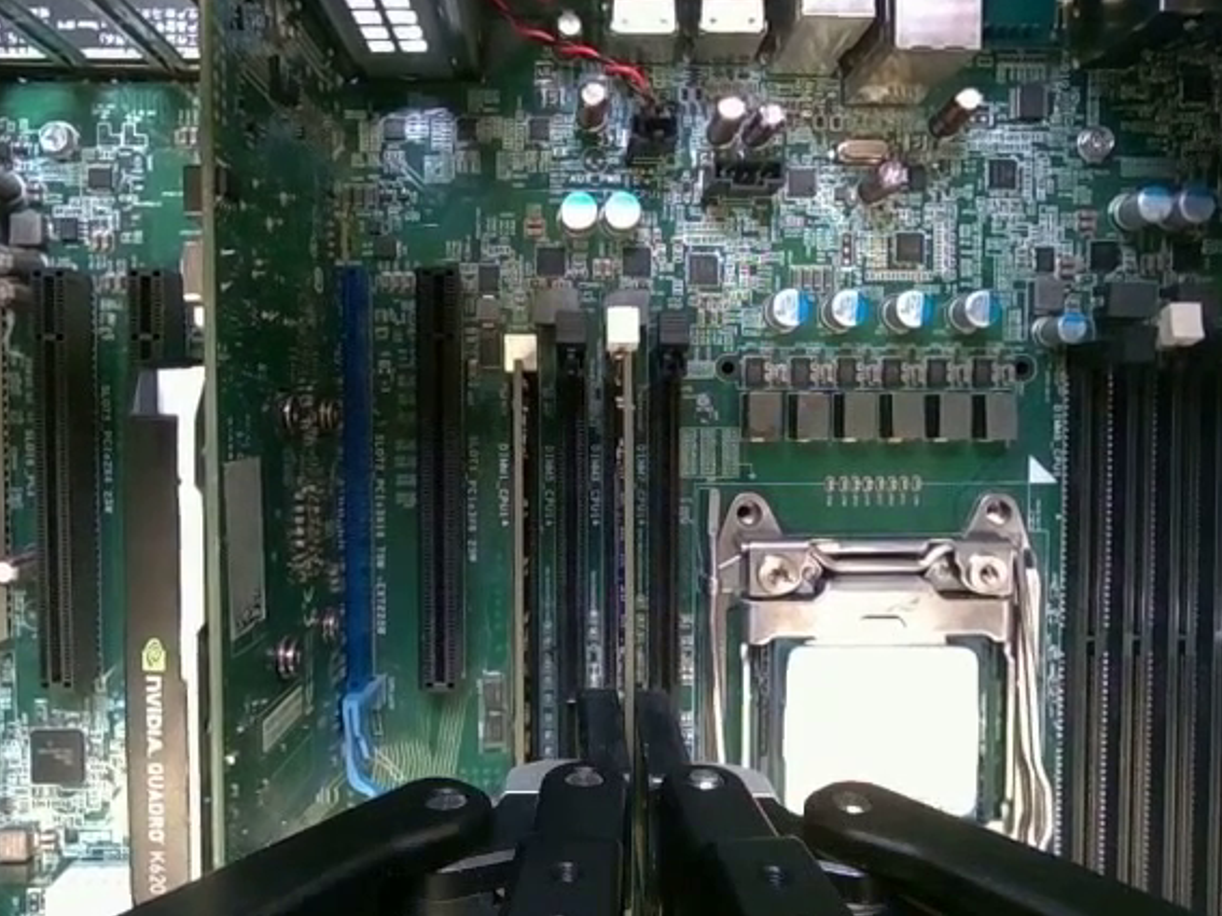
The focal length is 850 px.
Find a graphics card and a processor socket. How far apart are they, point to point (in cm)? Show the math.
Graphics card: pixel (164, 639), depth ≈ 11.9 cm
Processor socket: pixel (882, 671), depth ≈ 18.4 cm
Gap in the image plane ≈ 12.8 cm
Depth gap = 18.4 − 11.9 = 6.5 cm
Straight-line distance = √(gap in the image plane² + depth gap²) = √(12.8² + 6.5²) = 14.4 cm
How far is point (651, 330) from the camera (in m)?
0.185
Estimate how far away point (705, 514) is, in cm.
18.8
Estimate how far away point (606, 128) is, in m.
0.186
